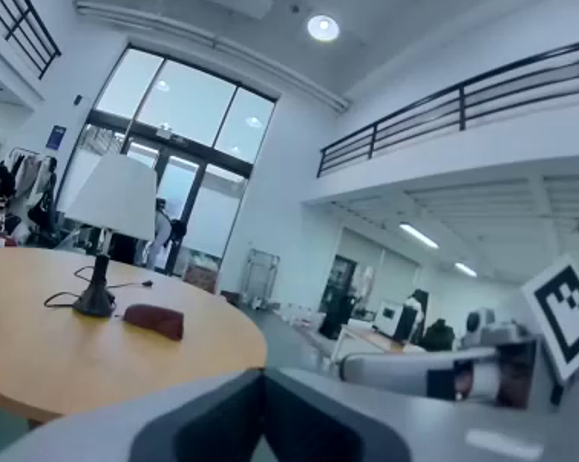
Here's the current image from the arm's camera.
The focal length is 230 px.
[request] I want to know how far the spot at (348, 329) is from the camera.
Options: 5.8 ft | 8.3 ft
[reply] 8.3 ft
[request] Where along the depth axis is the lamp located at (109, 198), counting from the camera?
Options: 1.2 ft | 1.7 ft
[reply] 1.2 ft
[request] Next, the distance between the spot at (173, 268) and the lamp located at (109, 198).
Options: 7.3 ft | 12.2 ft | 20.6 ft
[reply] 12.2 ft
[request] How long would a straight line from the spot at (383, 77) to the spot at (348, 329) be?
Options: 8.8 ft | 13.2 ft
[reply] 13.2 ft
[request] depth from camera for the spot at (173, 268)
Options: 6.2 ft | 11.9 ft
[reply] 11.9 ft
